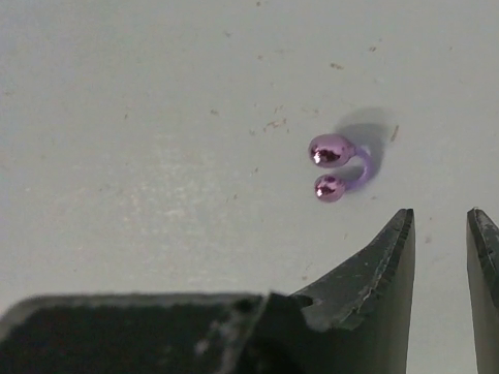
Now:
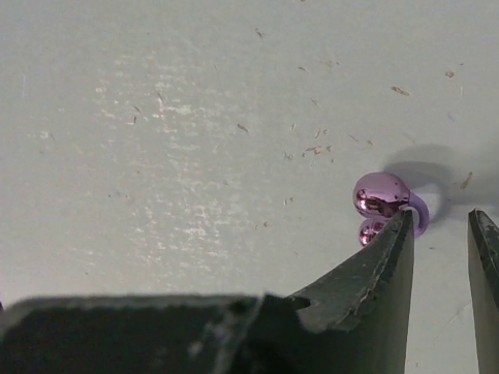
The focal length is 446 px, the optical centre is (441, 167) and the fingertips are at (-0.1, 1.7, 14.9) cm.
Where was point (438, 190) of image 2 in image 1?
[374, 145]
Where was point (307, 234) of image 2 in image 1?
[271, 200]
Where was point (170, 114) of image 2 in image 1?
[155, 108]
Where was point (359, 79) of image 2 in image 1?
[305, 61]
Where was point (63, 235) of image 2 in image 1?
[57, 234]
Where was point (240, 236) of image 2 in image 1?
[214, 211]
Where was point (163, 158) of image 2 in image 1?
[149, 149]
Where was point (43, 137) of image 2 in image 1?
[45, 143]
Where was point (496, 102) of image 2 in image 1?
[410, 66]
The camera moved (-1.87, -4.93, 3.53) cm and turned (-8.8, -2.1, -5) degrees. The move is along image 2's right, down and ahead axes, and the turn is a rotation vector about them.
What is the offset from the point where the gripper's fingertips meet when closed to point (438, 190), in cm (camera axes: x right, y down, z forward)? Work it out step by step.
Same point in image 1: (374, 145)
Lens distortion: small
With the camera's turn undone = (374, 145) rotated by (8.8, 2.1, 5) degrees = (395, 70)
Parallax in y = 70 - 190 = -120 px
Pixels from centre = 70 - 167 = -97 px
Depth = (focal length * move down - pixels from centre * move ahead) / parallax = (446 * (-4.93) - (-97) * 3.53) / (-120) = (-2198.78 - (-342.41)) / (-120) = -1856.37 / (-120) = 15.5 cm
Right of the camera = (x - centre x) * depth / focal length = (438 - 441) * 15.5 / 446 = -0.1 cm
Down from the camera = (y - centre y) * depth / focal length = (190 - 167) * 15.5 / 446 = 0.8 cm
From the fingertips = (right, down, depth) - fingertips = (-0.1, 0.8, 15.5) - (-0.1, 1.7, 14.9) = (0.0, -0.9, 0.6) cm
Between the fingers? maybe
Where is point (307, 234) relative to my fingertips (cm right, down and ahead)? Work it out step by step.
Same point in image 1: (271, 200)
Lens distortion: small
With the camera's turn undone = (271, 200) rotated by (8.8, 2.1, 5) degrees = (290, 117)
Parallax in y = 117 - 234 = -117 px
Pixels from centre = 117 - 167 = -50 px
Depth = (focal length * move down - pixels from centre * move ahead) / parallax = (446 * (-4.93) - (-50) * 3.53) / (-117) = (-2198.78 - (-176.5)) / (-117) = -2022.28 / (-117) = 17.3 cm
Right of the camera = (x - centre x) * depth / focal length = (307 - 441) * 17.3 / 446 = -5.2 cm
Down from the camera = (y - centre y) * depth / focal length = (234 - 167) * 17.3 / 446 = 2.6 cm
From the fingertips = (right, down, depth) - fingertips = (-5.2, 2.6, 17.3) - (-0.1, 1.7, 14.9) = (-5.1, 0.9, 2.4) cm
Between the fingers? no
